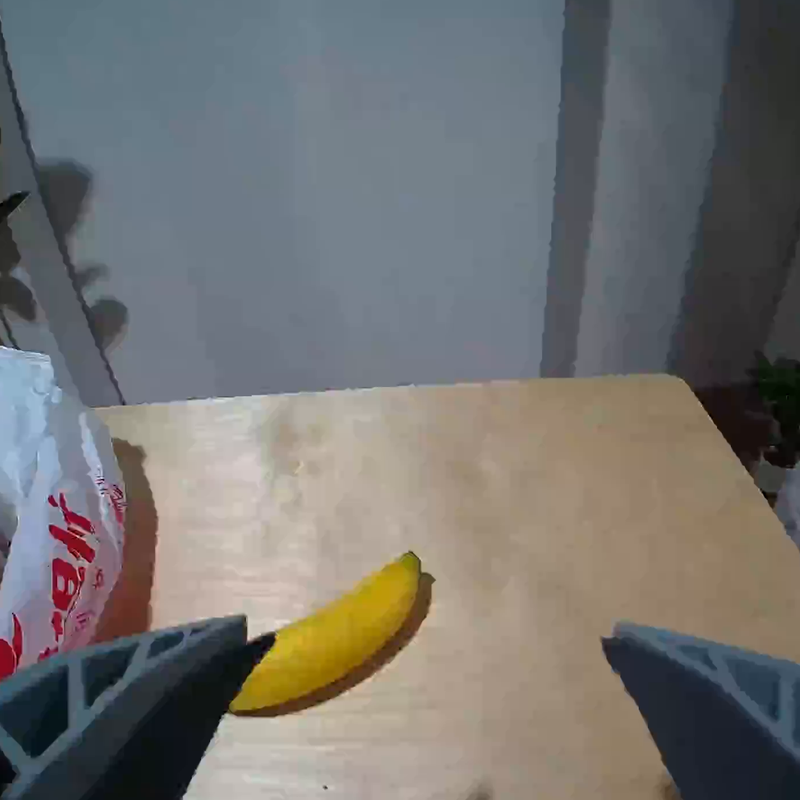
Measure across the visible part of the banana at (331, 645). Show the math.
Real size ≈ 3.6 cm
Endpoints: (311, 613), (350, 676)
Size in pixels = √((350 − 311)² + (676 − 613)²) = 74 px
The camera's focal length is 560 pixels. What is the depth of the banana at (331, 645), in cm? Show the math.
Depth = focal length × real size / size in pixels = 560 × 3.6 / 74 = 27.2 cm
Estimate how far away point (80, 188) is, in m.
1.326
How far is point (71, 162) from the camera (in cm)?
128.2
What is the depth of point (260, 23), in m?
1.135
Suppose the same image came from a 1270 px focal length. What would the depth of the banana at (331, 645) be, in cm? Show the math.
Depth = focal length × real size / size in pixels = 1270 × 3.6 / 74 = 61.8 cm
